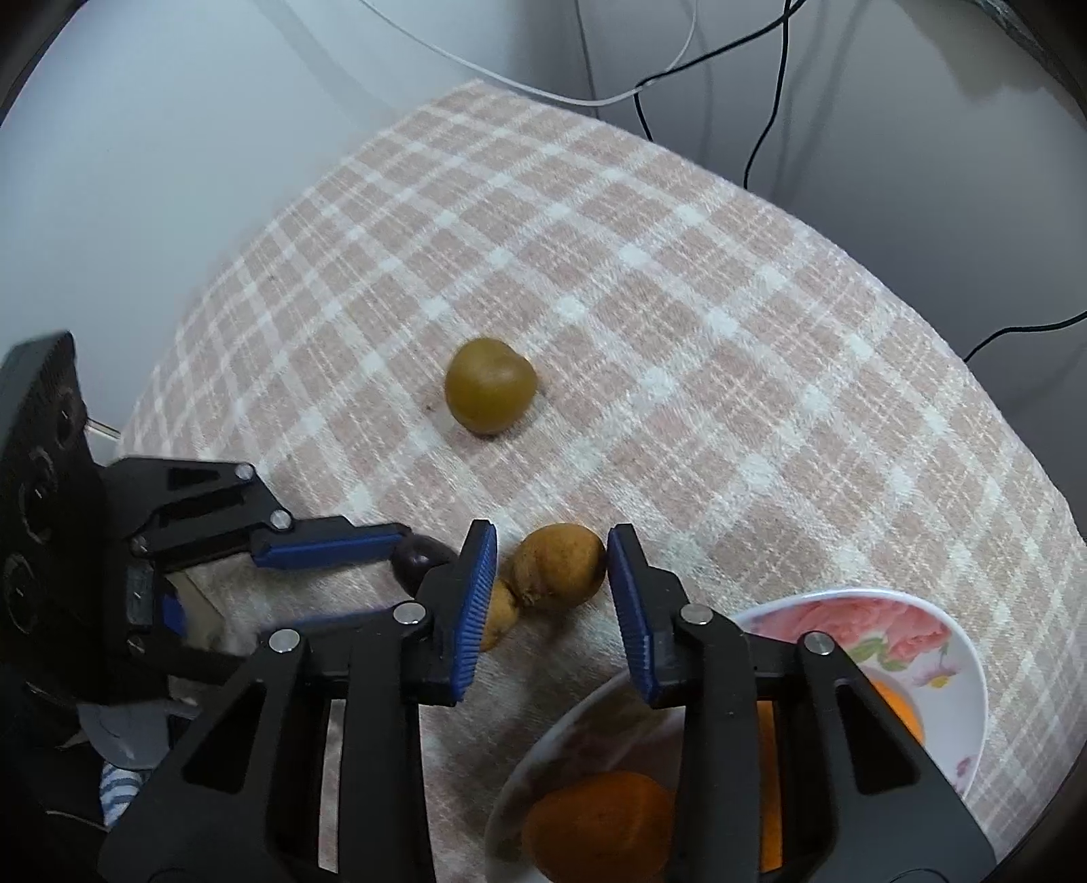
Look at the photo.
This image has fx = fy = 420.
Q1. The brown fruit at pixel column 488, row 381 width?
A1. 3.1 cm.

Q2. Depth of the small brownish-yellow fruit at pixel column 560, row 562 from the viewer?
A2. 11.1 cm.

Q3. What's the z-distance of the striped cloth at pixel column 738, row 397 from the camera?
A3. 14.2 cm.

Q4. What is the direct line distance between the brown fruit at pixel column 488, row 381 and the small brownish-yellow fruit at pixel column 560, row 562?
A4. 6.1 cm.

